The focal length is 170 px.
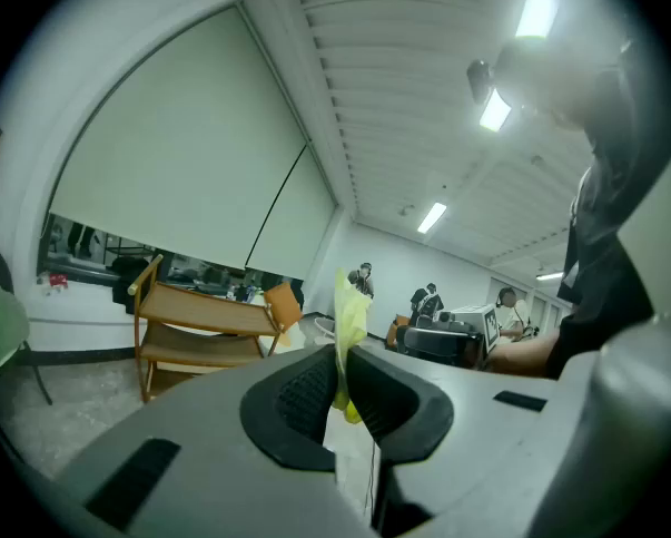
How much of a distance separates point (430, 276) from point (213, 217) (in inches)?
173.21

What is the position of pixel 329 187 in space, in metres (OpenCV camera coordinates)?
(-0.107, -1.531, 2.971)

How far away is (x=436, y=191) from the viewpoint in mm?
2299

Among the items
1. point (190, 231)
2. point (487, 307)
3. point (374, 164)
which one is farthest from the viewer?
point (374, 164)

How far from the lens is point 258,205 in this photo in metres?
1.62

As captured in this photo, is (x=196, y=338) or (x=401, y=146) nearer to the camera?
(x=196, y=338)

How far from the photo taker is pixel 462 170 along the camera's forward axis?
169.4cm

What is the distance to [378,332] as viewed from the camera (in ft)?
12.81

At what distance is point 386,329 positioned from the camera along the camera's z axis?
153.12 inches

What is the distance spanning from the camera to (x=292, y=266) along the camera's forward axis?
9.061 feet

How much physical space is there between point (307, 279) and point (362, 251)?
163.5 centimetres

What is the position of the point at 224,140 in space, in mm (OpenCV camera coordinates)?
(-871, -992, 974)

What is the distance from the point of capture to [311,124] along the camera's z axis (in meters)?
1.61

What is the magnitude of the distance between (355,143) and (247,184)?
165.8cm

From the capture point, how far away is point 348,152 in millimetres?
2292

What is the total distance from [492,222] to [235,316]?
3716mm

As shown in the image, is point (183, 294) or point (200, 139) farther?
point (200, 139)

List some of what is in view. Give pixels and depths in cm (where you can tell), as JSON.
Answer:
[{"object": "shelf", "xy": [196, 316], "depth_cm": 60.9}, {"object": "ceiling", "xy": [402, 82]}]
